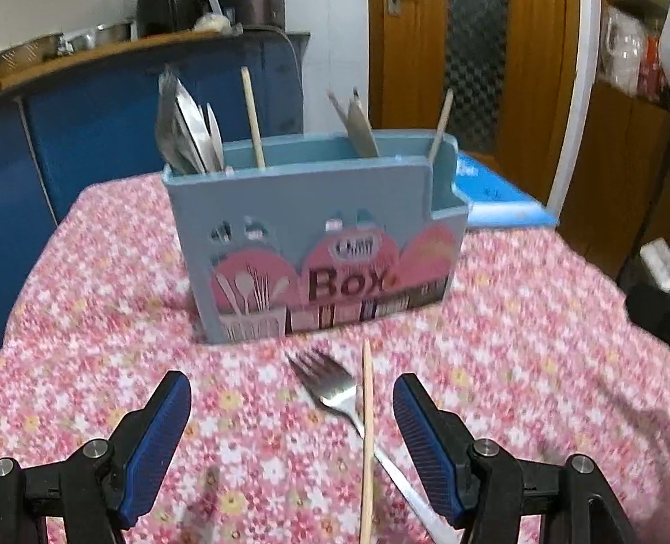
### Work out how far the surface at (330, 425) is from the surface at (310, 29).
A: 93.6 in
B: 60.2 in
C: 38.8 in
B

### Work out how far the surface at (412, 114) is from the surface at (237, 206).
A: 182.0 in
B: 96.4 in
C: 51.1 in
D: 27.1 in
C

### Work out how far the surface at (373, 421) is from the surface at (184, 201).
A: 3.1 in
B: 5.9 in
B

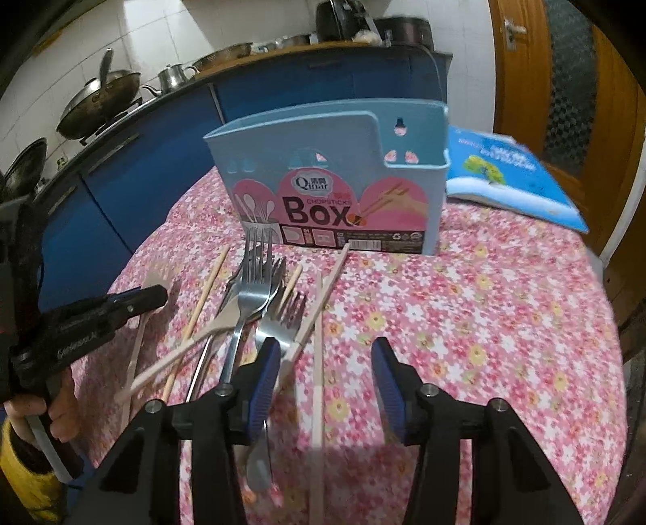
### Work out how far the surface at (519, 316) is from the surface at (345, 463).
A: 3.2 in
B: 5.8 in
B

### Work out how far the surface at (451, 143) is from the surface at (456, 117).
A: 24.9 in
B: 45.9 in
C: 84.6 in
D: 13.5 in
B

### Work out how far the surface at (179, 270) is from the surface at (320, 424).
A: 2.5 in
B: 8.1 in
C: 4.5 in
B

